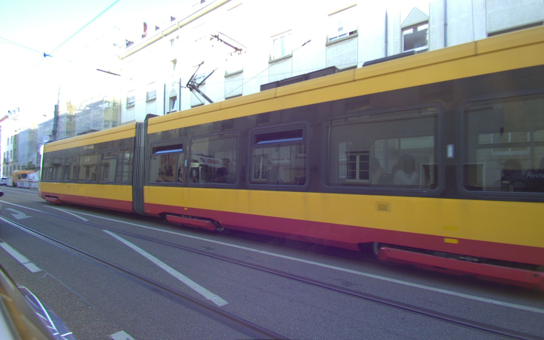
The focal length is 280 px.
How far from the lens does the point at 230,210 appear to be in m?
6.38

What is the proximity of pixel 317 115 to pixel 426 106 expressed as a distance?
176cm

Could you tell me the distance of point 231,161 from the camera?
6642 millimetres

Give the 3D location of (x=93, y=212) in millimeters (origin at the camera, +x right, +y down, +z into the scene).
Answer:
(-7601, 1822, 12318)

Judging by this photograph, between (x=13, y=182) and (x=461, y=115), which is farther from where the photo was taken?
(x=13, y=182)

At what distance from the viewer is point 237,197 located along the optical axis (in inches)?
245

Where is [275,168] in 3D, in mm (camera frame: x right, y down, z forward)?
(170, -9, 5897)

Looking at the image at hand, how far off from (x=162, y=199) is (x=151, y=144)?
185 cm

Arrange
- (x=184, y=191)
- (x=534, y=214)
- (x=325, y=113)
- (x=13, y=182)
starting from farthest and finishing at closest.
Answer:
(x=13, y=182)
(x=184, y=191)
(x=325, y=113)
(x=534, y=214)

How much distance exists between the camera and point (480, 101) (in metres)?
3.65

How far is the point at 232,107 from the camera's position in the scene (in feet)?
21.6

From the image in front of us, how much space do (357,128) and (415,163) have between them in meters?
1.03

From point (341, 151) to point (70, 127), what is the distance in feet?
151

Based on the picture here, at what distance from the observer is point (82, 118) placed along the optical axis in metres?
33.3

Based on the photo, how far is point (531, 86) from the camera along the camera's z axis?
3.40 metres

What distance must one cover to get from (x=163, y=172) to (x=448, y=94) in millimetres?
7245

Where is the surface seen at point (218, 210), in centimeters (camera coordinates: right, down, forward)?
(-115, 95, 662)

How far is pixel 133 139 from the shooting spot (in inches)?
378

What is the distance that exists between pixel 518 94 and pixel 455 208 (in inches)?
60.9

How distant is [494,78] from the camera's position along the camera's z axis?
3.69 metres

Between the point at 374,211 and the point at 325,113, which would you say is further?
the point at 325,113

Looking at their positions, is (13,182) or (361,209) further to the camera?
(13,182)

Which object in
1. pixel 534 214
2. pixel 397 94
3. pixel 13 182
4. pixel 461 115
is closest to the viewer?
pixel 534 214
